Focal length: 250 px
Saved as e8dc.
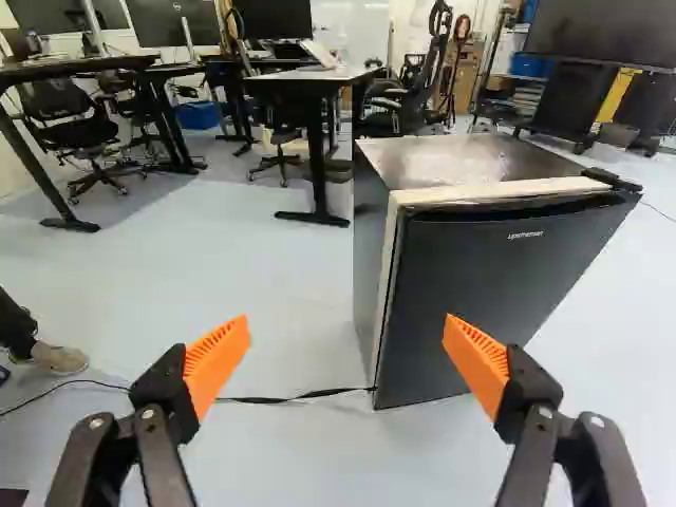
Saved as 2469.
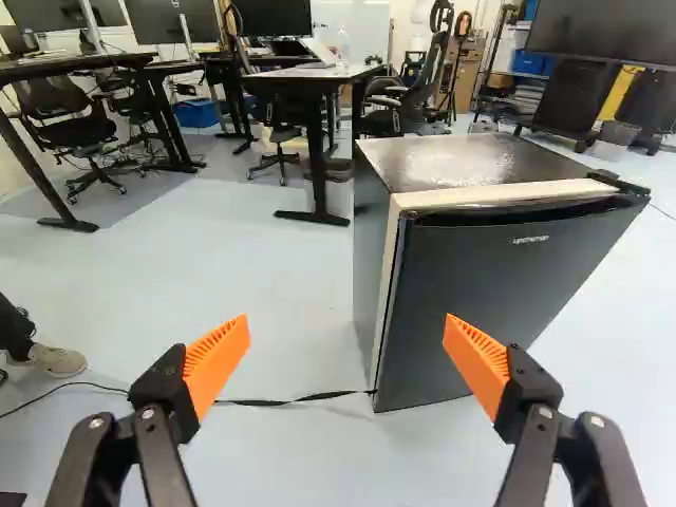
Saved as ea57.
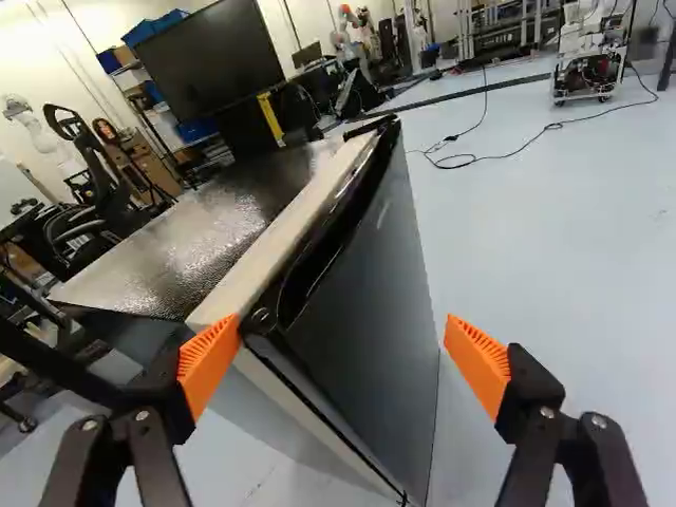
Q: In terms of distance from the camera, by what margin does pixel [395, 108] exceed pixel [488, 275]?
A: 376.5cm
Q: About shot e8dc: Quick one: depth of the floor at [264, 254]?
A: 150.7cm
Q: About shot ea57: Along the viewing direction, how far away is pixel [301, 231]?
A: 24.5cm
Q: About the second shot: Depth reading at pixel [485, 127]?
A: 378.7cm
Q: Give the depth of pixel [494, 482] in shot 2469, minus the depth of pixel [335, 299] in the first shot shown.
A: -51.6cm
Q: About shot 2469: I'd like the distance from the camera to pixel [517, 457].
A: 8.7cm
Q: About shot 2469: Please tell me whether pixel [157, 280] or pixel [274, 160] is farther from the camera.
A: pixel [274, 160]
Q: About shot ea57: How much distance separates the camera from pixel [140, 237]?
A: 39.6cm
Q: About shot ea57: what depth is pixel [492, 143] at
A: 229.8cm
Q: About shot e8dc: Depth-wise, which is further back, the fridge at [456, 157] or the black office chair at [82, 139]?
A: the black office chair
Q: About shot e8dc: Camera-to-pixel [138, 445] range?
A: 9.1cm
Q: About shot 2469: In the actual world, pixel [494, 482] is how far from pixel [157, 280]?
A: 164.8cm
